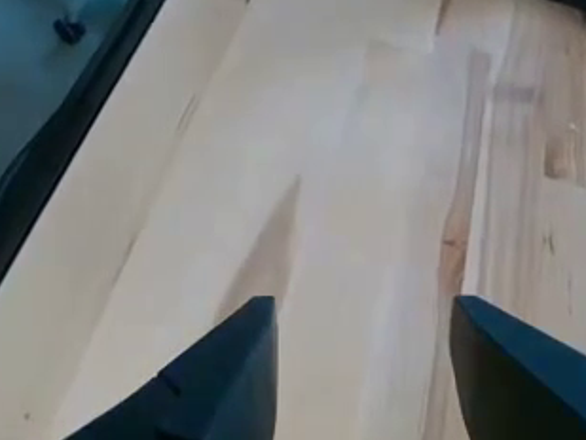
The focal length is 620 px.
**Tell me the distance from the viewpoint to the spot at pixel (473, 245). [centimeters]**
Roughly 35.5 cm.

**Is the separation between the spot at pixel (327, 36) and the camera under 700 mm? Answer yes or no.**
Yes.

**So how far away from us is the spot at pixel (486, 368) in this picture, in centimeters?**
Roughly 8.7 cm.

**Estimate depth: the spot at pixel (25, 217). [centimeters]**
Roughly 32.2 cm.

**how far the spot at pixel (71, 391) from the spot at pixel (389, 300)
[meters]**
Roughly 0.163 m.

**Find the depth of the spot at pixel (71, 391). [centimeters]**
Roughly 28.3 cm.

